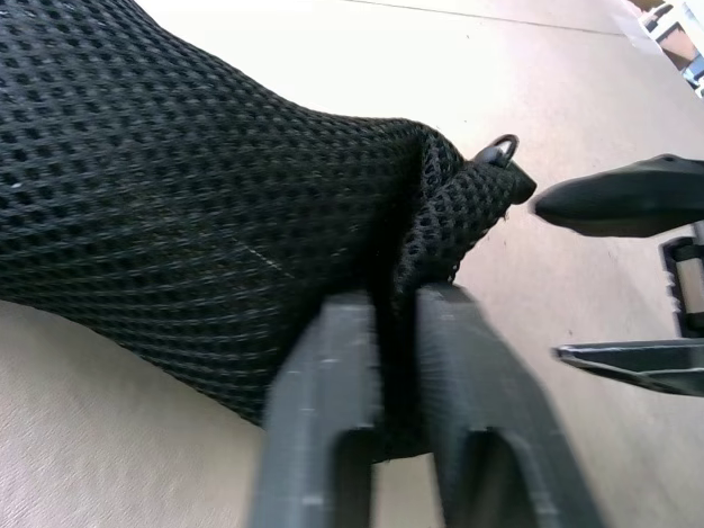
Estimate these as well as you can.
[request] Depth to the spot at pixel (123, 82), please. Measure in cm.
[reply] About 8 cm from the camera.
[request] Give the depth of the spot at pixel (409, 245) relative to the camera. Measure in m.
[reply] I'd estimate 0.09 m.
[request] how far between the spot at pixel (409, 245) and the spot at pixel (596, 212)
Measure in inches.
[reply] Just about 3 in.
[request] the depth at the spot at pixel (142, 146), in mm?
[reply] Close to 75 mm.
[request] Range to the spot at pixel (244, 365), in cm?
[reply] The spot at pixel (244, 365) sits about 8 cm away.
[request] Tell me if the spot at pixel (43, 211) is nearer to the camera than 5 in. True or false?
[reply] True
